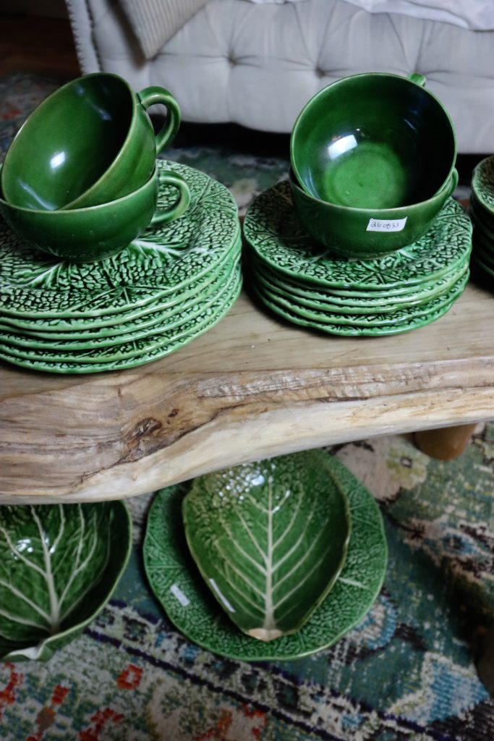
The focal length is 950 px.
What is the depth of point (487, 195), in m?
0.785
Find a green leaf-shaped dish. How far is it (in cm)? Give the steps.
Position in the image: (270, 539)
Edge pixels: (257, 637), (278, 456)
Apparent size = √((278 − 257)² + (637 − 456)²) = 182 px
Actual size ≈ 19.2 cm
Distance from the camera = focal length × actual size ÷ apparent size = 950 × 19.2 ÷ 182 = 100.2 cm
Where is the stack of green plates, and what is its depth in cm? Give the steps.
Position in the image: (355, 281)
Edge pixels: (248, 260), (466, 283)
Apparent size = √((466 − 248)² + (283 − 260)²) = 219 px
Actual size ≈ 16.9 cm
Distance from the camera = focal length × actual size ÷ apparent size = 950 × 16.9 ÷ 219 = 73.3 cm
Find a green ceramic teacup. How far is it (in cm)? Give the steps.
Position in the image: (366, 221)
Edge pixels: (301, 223), (432, 220)
Apparent size = √((432 − 301)² + (223 − 220)²) = 131 px
Actual size ≈ 9.8 cm
Distance from the camera = focal length × actual size ÷ apparent size = 950 × 9.8 ÷ 131 = 71.1 cm
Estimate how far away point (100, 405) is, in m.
0.706
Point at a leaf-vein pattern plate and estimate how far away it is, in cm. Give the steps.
Position in the image: (215, 621)
Edge pixels: (150, 585), (383, 577)
Apparent size = √((383 − 150)² + (585 − 577)²) = 233 px
Actual size ≈ 24.1 cm
Distance from the camera = focal length × actual size ÷ apparent size = 950 × 24.1 ÷ 233 = 98.3 cm
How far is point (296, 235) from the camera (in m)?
0.768
